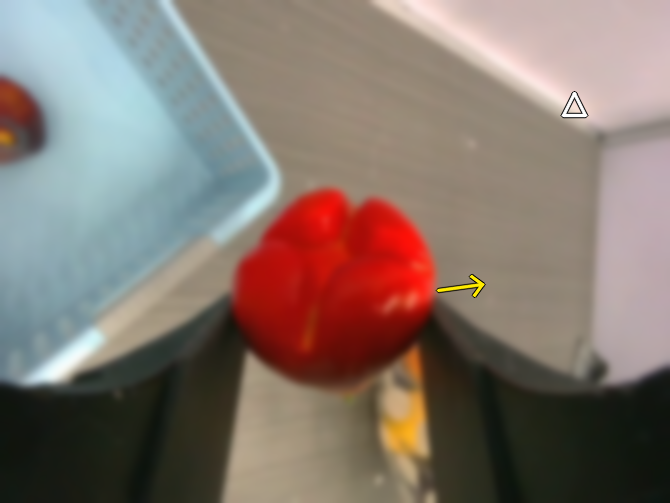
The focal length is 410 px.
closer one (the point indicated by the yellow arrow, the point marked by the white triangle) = point indicated by the yellow arrow
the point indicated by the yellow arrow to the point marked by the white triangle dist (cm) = 39
